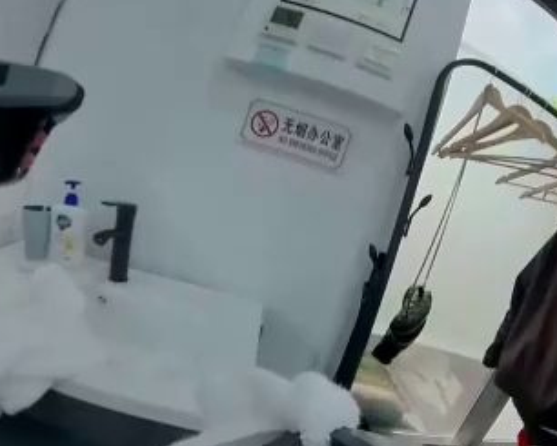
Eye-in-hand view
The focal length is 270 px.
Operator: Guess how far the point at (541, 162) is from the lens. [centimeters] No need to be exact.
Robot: ~51 cm
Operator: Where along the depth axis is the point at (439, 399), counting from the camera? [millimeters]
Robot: ~1025 mm
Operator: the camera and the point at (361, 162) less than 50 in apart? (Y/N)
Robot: Y
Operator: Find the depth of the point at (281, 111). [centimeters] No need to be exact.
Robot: ~67 cm
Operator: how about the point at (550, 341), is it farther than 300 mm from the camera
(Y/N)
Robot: Y
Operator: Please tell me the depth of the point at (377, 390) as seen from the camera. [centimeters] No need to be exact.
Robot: ~105 cm
